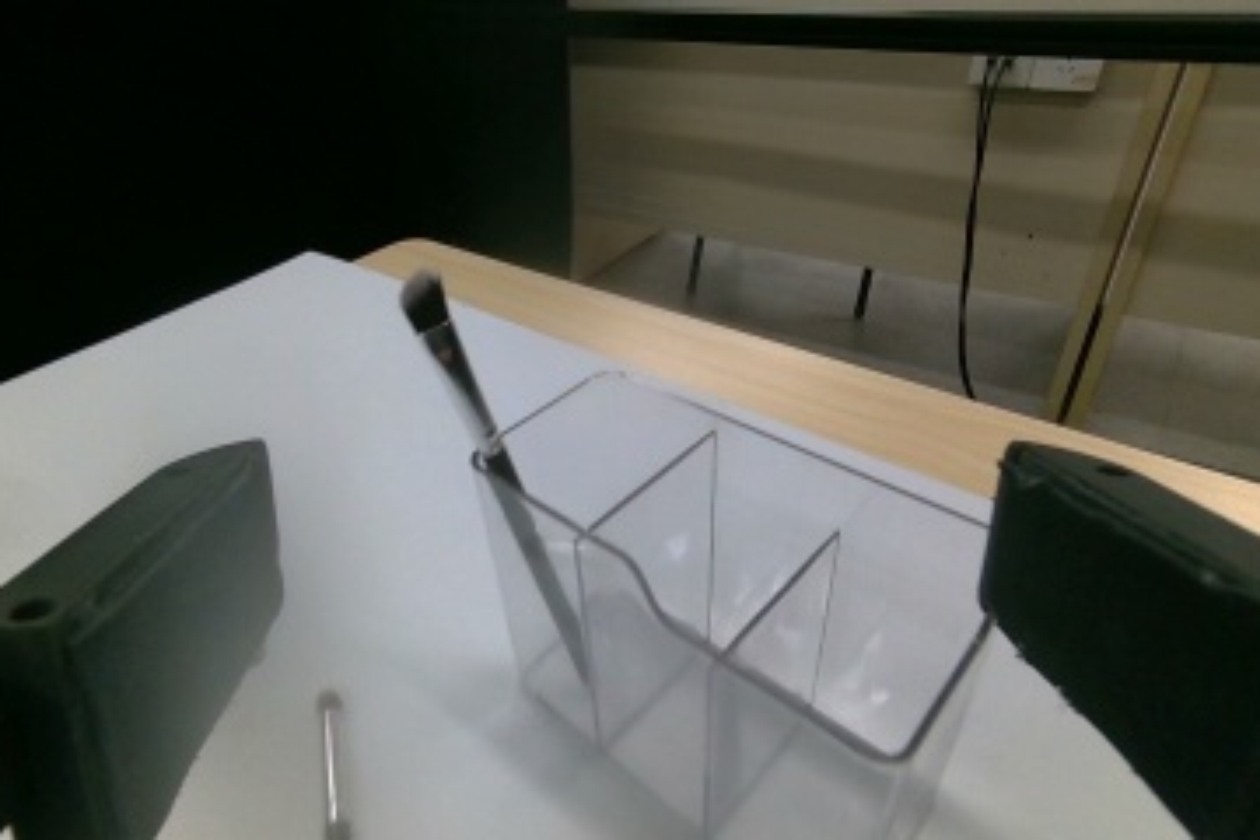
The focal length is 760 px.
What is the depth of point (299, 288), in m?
0.564
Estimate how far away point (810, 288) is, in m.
1.951
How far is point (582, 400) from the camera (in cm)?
23.8
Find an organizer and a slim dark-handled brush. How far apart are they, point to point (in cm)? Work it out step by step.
Organizer: at (757, 729), depth: about 17.2 cm
Slim dark-handled brush: at (421, 295), depth: about 18.7 cm
Difference across the image: about 12.8 cm
Depth difference = 18.7 - 17.2 = 1.5 cm
Distance = sqrt(difference across the image^2 + depth difference^2) = sqrt(12.8^2 + 1.5^2) = 12.9 cm
